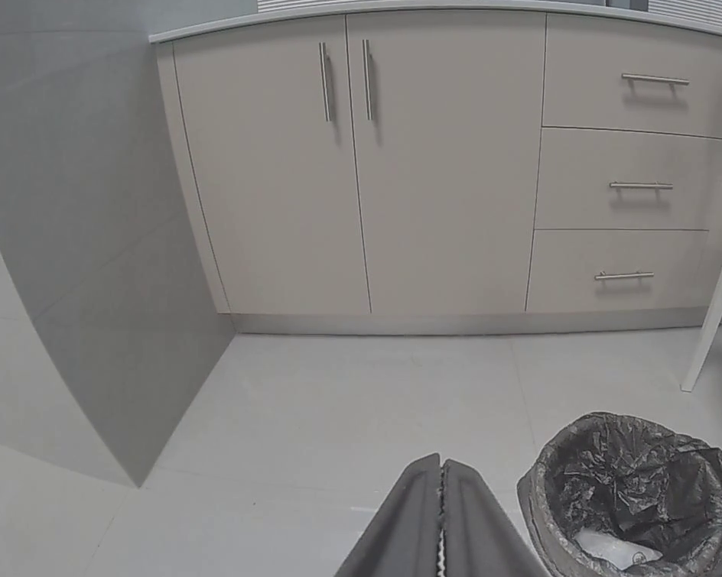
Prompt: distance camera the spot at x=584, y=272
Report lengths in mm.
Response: The depth is 817 millimetres.

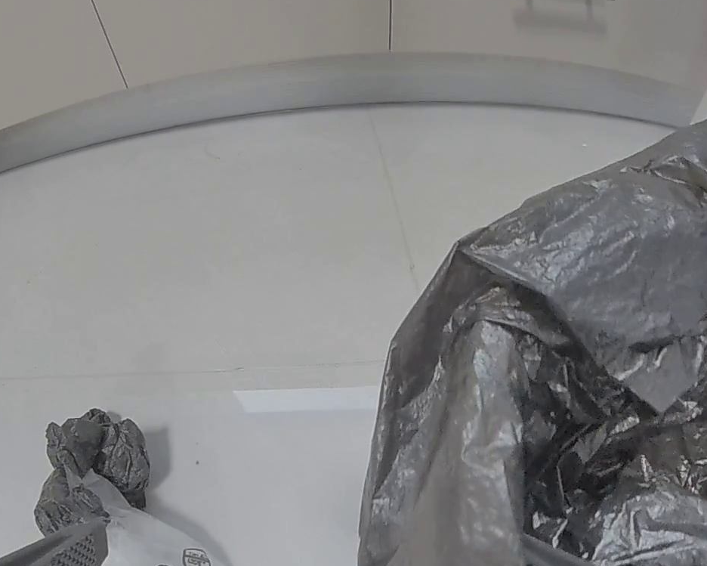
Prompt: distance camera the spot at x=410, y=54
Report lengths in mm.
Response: The depth is 566 millimetres.

